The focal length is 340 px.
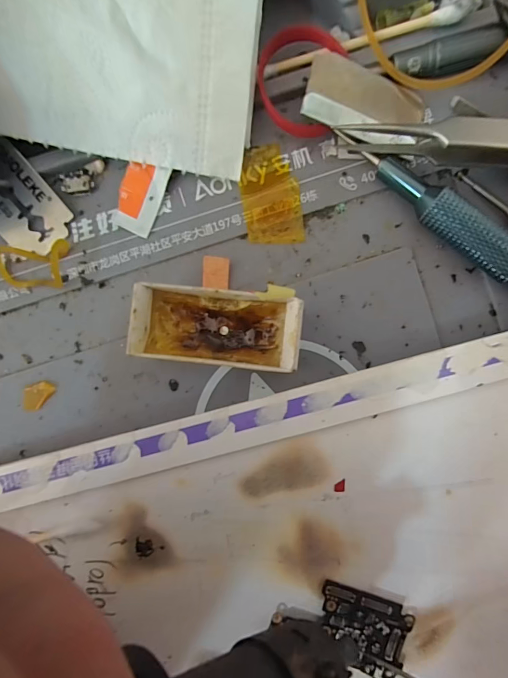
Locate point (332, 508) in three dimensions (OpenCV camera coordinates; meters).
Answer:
(0.024, 0.052, 0.100)

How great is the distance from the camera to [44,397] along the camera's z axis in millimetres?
116

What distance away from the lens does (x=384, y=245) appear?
0.114 meters

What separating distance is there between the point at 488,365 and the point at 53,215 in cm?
14.3

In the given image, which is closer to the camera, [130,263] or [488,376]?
[488,376]

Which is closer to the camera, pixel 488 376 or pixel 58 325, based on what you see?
pixel 488 376

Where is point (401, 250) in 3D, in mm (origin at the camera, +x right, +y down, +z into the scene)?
(49, -29, 113)

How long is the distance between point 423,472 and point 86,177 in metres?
0.142

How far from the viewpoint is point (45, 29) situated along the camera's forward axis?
0.336 ft

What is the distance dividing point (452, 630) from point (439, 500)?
0.137 feet

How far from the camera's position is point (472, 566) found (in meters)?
0.097

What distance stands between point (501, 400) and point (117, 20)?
5.95 inches

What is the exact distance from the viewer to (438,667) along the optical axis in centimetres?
9.6

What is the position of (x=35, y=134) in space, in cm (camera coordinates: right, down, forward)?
(-6.4, -6.0, 11.0)

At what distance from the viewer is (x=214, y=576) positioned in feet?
0.334

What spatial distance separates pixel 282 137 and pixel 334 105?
0.018 metres

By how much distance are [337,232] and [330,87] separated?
4.0cm

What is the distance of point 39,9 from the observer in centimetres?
10.1

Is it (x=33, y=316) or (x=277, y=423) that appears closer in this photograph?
(x=277, y=423)

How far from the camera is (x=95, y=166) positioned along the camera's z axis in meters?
0.118

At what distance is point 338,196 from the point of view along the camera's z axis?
0.115 meters
